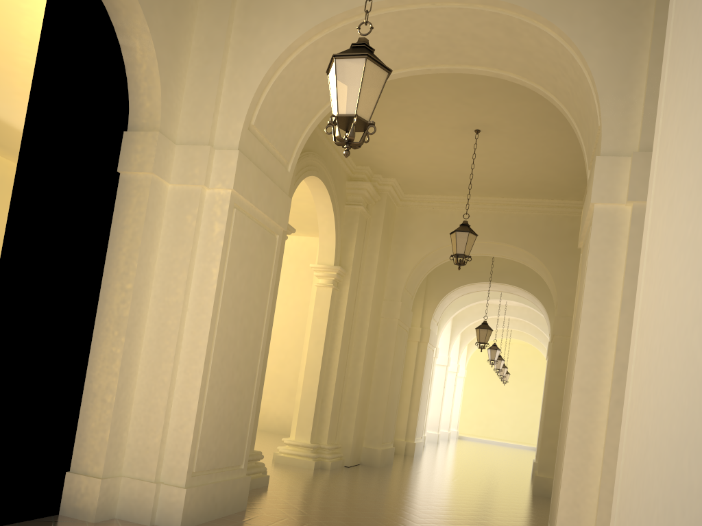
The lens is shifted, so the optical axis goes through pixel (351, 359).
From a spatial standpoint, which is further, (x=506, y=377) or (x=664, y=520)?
(x=506, y=377)

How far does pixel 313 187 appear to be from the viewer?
38.8 feet

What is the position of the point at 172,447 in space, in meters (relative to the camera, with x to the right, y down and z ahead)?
(-1.86, 0.93, 6.25)

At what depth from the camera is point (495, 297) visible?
23473 millimetres

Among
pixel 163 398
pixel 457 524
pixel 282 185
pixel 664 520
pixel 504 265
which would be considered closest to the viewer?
pixel 664 520

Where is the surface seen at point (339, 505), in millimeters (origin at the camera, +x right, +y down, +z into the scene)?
(-164, 2127, 8712)

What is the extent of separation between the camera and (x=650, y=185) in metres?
2.24

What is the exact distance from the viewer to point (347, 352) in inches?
529

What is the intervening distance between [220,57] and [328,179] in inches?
218

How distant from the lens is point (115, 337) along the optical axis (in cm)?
611

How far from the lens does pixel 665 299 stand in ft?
5.60

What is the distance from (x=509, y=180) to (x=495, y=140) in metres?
1.93

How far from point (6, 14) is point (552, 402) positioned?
40.4 feet

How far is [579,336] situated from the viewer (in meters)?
5.23

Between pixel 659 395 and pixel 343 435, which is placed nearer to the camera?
pixel 659 395

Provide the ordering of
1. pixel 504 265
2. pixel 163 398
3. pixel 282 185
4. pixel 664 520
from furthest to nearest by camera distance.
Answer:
pixel 504 265 → pixel 282 185 → pixel 163 398 → pixel 664 520

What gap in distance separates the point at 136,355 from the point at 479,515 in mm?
5949

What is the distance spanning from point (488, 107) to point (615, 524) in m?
9.18

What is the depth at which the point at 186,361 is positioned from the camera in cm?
630

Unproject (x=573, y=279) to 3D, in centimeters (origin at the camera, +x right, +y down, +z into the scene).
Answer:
(497, -178, 1342)

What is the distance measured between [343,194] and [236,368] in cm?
717

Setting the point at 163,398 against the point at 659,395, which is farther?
the point at 163,398

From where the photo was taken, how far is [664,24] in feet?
17.0
